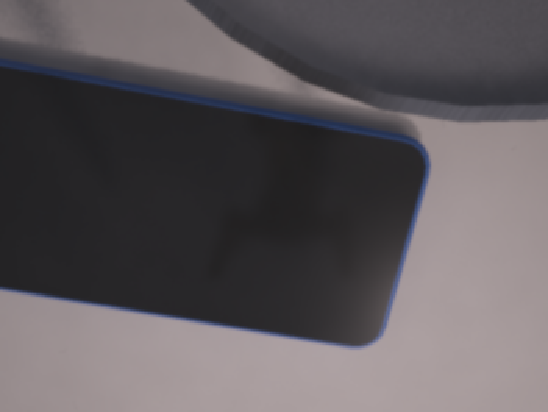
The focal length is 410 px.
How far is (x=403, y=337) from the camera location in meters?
0.150

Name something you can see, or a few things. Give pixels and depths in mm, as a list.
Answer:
- phone (167, 200): 137 mm

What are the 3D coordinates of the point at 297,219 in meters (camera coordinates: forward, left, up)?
(0.135, -0.008, -0.005)

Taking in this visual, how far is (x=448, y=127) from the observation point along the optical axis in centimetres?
13.5

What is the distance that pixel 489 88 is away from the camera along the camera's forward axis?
0.091 m

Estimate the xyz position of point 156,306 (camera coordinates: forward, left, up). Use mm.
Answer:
(145, 41, -37)

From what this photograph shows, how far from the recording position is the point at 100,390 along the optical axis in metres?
0.163

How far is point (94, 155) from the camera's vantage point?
0.136 m

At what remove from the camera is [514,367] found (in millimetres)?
149

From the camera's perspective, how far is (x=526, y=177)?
13.6cm

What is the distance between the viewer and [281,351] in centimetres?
15.4

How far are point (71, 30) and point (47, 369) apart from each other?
4.90 inches
